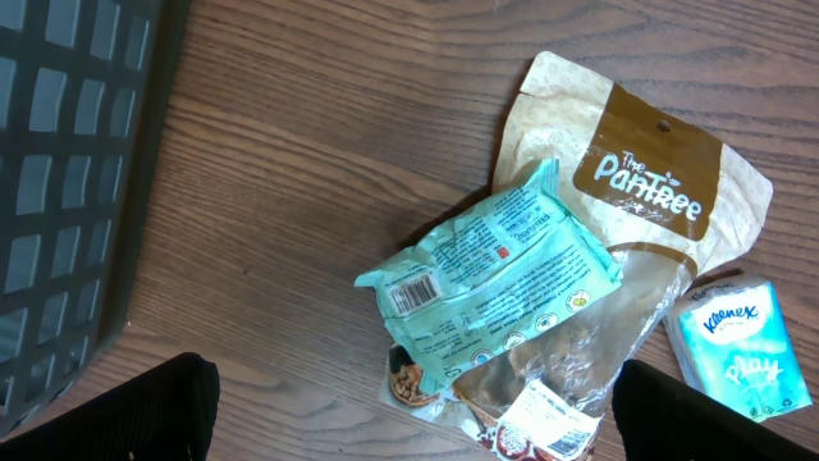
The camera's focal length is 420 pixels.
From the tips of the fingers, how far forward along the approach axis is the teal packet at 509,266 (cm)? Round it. 11 cm
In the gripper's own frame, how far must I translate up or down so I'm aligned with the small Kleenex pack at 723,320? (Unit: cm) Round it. Down: 7 cm
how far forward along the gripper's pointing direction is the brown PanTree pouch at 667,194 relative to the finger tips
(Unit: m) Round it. 0.12 m
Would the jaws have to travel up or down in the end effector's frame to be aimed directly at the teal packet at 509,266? Down
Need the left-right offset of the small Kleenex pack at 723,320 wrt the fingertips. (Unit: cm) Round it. Right: 17 cm
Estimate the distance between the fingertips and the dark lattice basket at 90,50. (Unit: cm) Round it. 20 cm
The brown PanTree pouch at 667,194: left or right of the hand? Right
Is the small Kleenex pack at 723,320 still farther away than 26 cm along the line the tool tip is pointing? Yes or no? No
